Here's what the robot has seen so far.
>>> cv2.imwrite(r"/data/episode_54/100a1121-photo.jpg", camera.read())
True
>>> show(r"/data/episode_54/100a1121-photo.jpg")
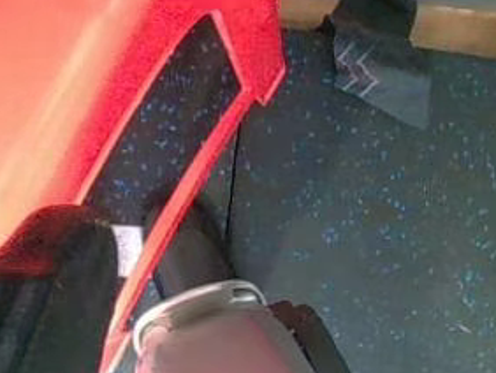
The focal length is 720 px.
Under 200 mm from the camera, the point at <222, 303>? no
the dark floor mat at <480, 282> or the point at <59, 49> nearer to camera point at <59, 49>
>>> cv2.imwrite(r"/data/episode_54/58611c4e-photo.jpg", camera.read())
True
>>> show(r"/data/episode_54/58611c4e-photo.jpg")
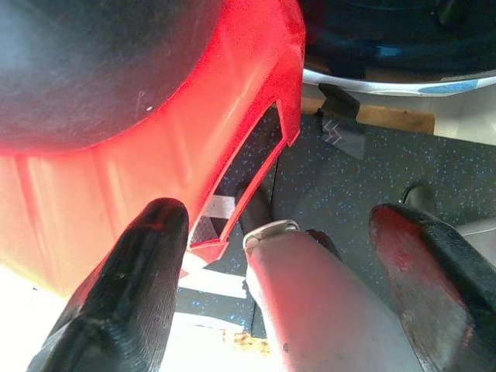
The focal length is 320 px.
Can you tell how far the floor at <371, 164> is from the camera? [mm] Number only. 660
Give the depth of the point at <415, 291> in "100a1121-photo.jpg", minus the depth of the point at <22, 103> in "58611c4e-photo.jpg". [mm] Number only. 564
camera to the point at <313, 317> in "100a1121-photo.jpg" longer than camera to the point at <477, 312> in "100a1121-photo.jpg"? no
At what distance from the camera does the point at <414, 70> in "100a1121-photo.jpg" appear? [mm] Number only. 615
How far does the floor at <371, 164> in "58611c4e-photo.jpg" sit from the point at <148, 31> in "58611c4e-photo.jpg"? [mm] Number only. 611
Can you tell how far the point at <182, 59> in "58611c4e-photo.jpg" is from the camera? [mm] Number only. 172
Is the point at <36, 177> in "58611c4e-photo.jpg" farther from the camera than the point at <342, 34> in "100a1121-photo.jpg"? no
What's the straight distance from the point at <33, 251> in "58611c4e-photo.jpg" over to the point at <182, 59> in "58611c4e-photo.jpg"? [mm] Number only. 162
